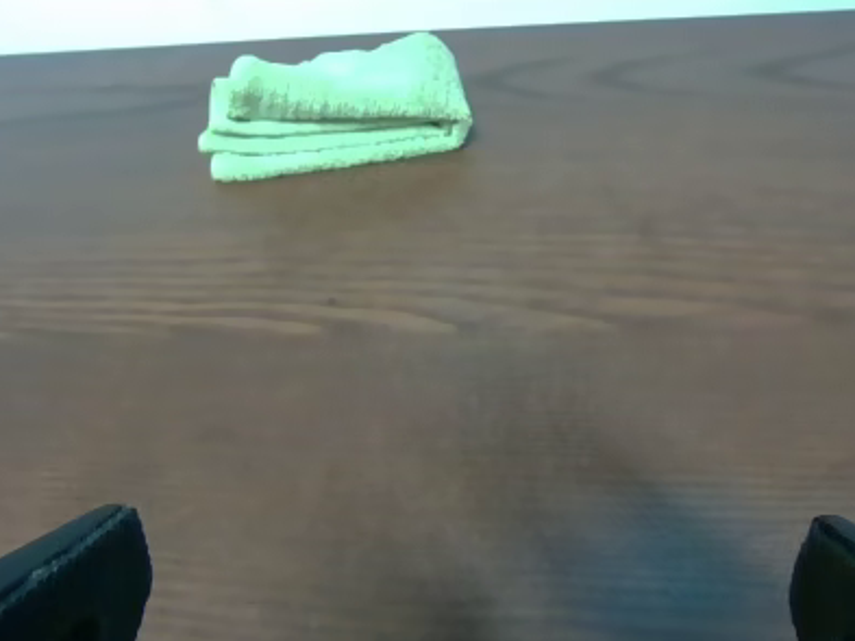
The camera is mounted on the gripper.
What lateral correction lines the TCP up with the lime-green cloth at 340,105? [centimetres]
7.3 cm to the left.
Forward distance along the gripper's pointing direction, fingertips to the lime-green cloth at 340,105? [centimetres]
Roughly 35.5 cm.
